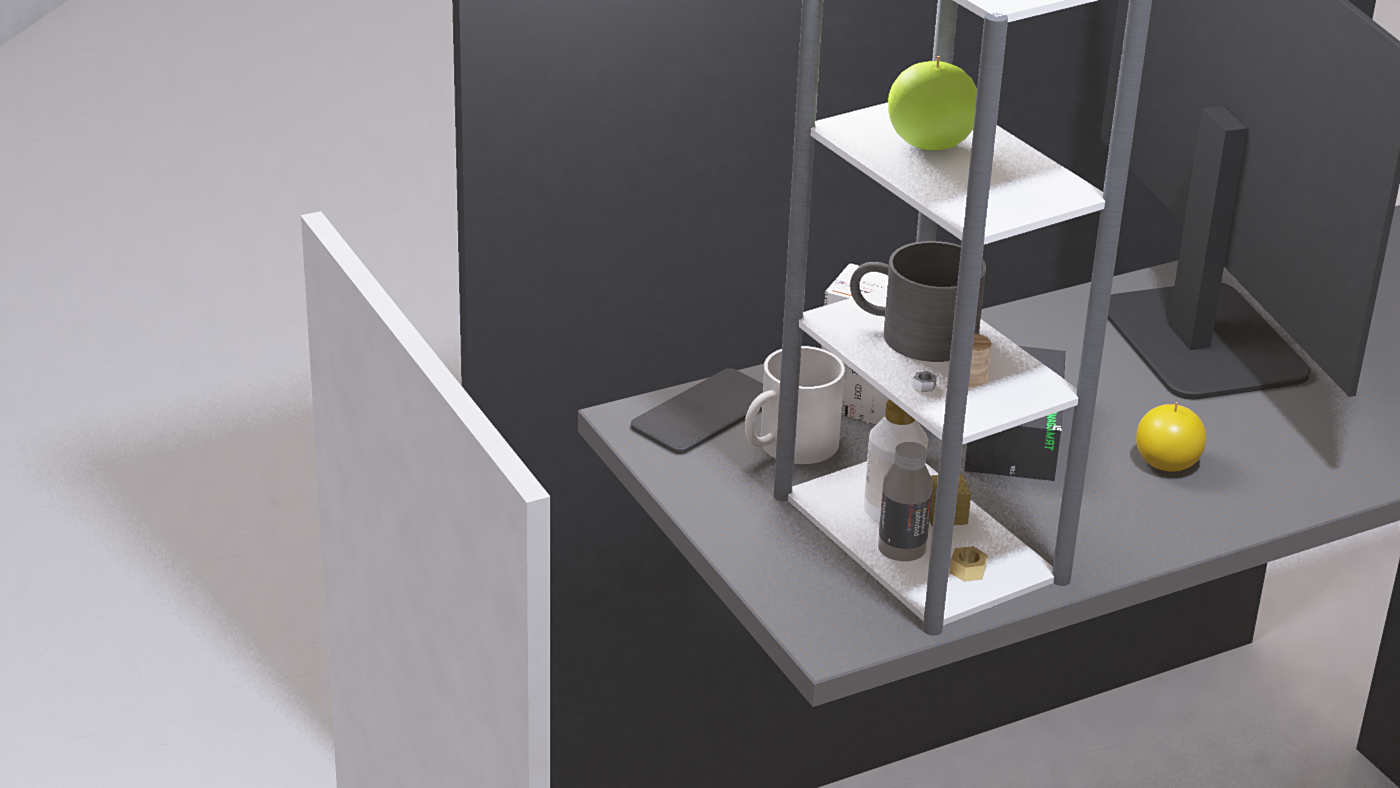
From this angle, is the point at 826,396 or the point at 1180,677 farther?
the point at 1180,677

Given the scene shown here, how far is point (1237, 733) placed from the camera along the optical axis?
11.980ft

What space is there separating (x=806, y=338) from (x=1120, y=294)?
0.439 metres

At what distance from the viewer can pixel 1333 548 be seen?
4.060 metres

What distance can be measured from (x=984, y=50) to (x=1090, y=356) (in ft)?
1.208

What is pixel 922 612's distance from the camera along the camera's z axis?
2303 millimetres

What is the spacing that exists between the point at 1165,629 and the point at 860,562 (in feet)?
4.807

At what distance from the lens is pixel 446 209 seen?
16.270 feet

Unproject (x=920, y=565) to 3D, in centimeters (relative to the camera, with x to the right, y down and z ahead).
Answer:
(21.3, 16.6, 236.5)

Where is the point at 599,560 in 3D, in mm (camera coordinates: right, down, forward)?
(-127, 211, 3101)

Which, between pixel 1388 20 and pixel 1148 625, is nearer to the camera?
pixel 1148 625

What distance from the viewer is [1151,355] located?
270.5cm

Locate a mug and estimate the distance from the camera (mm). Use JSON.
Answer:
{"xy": [918, 298], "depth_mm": 2262}

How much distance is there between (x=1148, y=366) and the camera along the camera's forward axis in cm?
269.9

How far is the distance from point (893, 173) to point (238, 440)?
2.290 m

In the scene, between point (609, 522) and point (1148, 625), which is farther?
point (1148, 625)

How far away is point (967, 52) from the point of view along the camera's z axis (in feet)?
9.750

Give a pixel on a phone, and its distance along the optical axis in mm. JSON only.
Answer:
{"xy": [699, 411], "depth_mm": 2583}

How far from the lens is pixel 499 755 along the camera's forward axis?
215.5cm
